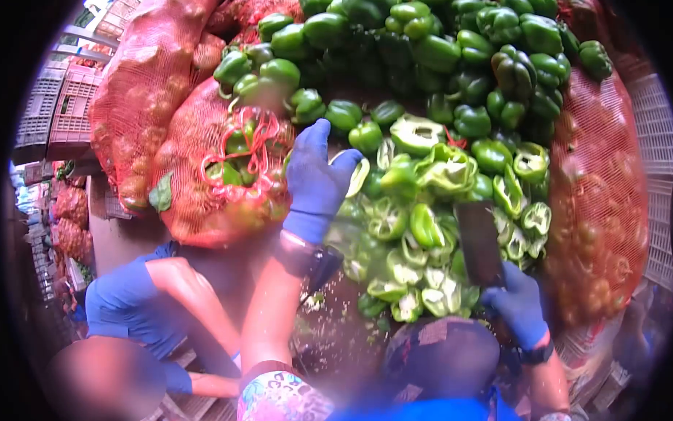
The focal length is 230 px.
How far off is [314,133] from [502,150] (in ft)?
1.143

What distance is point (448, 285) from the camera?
40.3 cm

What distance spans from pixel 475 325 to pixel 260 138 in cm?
51.0

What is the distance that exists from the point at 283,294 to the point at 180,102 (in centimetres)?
49.9

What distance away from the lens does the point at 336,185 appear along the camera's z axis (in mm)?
287

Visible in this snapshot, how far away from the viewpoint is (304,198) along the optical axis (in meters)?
0.291

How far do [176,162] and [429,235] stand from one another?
1.801ft

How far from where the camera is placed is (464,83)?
319 mm

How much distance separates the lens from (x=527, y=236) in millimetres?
367

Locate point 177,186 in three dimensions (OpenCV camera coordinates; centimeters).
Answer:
(-34.5, -5.7, 39.6)

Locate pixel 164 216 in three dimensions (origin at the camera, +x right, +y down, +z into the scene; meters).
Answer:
(-0.394, 0.008, 0.404)

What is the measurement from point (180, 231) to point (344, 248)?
37.9cm

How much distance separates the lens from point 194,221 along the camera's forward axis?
1.331ft

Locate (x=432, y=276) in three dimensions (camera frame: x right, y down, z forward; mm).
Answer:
(208, 142, 444)

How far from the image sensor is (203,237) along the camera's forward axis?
0.419 metres

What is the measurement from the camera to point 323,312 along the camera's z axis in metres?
0.553

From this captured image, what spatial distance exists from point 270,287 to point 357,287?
298 mm

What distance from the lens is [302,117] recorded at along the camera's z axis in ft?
1.412
